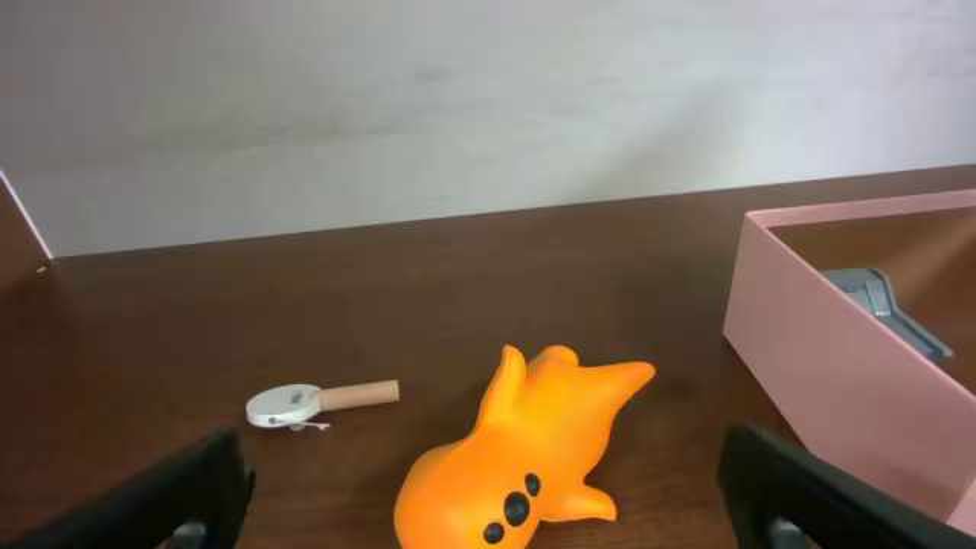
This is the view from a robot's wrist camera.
How far left or right should I steer the arm to line up with the orange toy? Report lengths in centimeters.
=> right by 0.2 centimeters
would 5 centimeters of forward travel leave the gripper short of the orange toy
(yes/no)
=> yes
Vertical offset of the orange toy w.r.t. gripper axis, tool frame. Report lengths in centimeters.
=> down by 10.2 centimeters
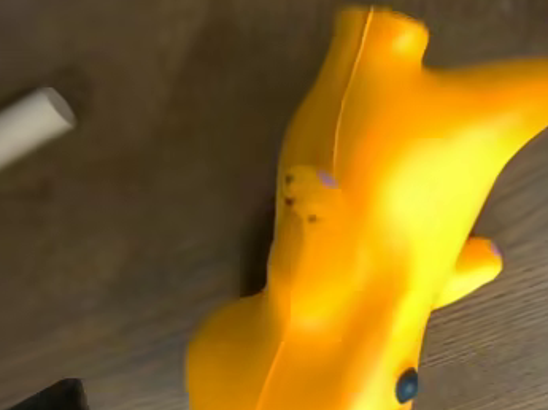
How far left or right should I steer the arm to line up with the orange toy? Report lengths in centimeters.
=> right by 1.6 centimeters
would 3 centimeters of forward travel leave the gripper short of the orange toy
(yes/no)
=> yes
Vertical offset of the orange toy w.r.t. gripper axis, tool frame. Report lengths in centimeters.
=> up by 3.6 centimeters
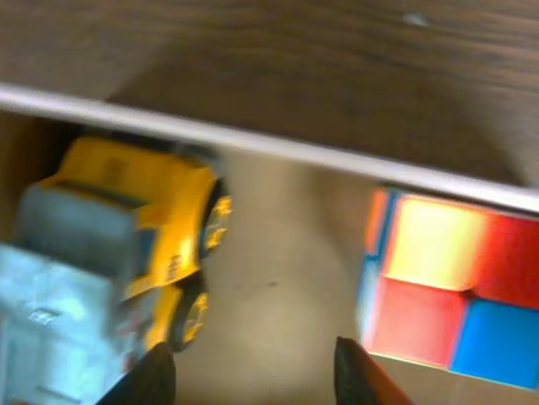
How far left or right should I steer the arm to line up with the multicoloured cube? Report lengths in centimeters.
=> right by 6.5 centimeters
would 1.1 centimeters of forward travel leave the gripper short of the multicoloured cube
(yes/no)
=> yes
Vertical offset of the multicoloured cube w.r.t. gripper axis, tool frame. Report lengths in centimeters.
=> up by 1.2 centimeters
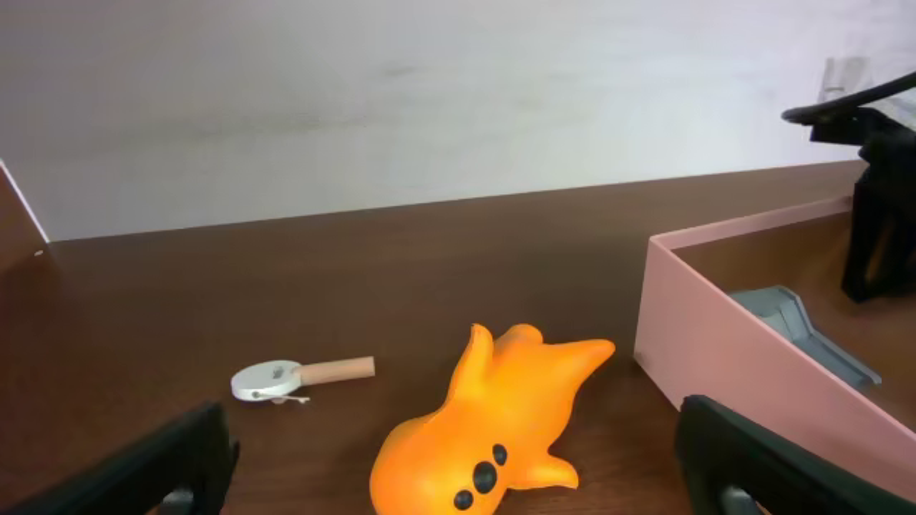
How far left or right should I steer the arm to line up with the orange toy? Report lengths in centimeters.
=> right by 0.2 centimeters
would 9 centimeters of forward travel leave the gripper short of the tan wooden handle
(yes/no)
=> yes
Vertical offset of the orange toy w.r.t. gripper axis, tool frame. Report lengths in centimeters.
=> down by 10.2 centimeters
